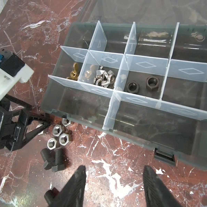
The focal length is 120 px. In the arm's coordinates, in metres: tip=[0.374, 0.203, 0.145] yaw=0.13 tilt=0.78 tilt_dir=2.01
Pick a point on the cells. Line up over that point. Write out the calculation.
Cells: pixel (147, 65)
Spot straight below the gripper: (132, 152)
Error right in the image: about 0.038 m
Error up in the image: about 0.142 m
Image right, in the arm's axes = (cos(yaw), sin(yaw)) = (cos(0.13), sin(0.13)) = (0.992, 0.130)
Image up, in the arm's axes = (-sin(yaw), cos(yaw)) = (-0.130, 0.992)
Move = error right * image right + error up * image up = 0.038 * (0.992, 0.130) + 0.142 * (-0.130, 0.992) = (0.019, 0.146) m
New position = tip + move = (0.374, 0.203) + (0.019, 0.146) = (0.393, 0.349) m
Distance to move = sqrt(0.019^2 + 0.146^2) = 0.147 m
Already lined up (within 0.02 m)? 0.147 >= 0.02, so no
